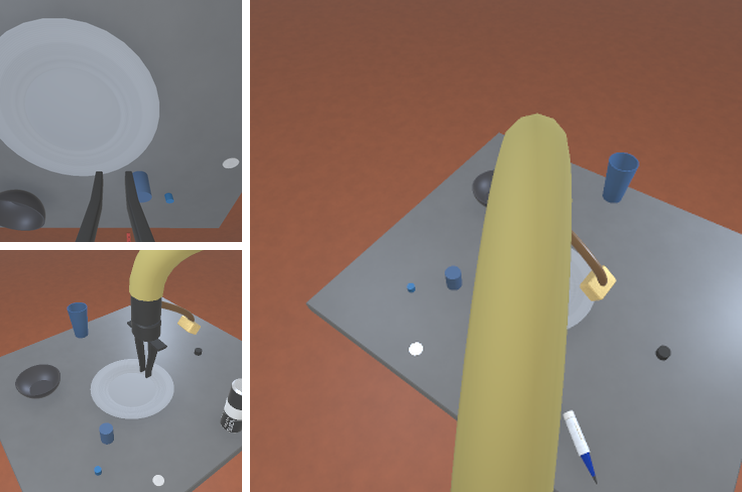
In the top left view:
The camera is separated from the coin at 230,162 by 0.275 m.
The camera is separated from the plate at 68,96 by 0.197 m.
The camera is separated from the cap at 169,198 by 0.316 m.
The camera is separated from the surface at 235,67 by 0.188 m.
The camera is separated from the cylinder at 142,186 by 0.261 m.
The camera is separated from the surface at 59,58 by 0.167 m.
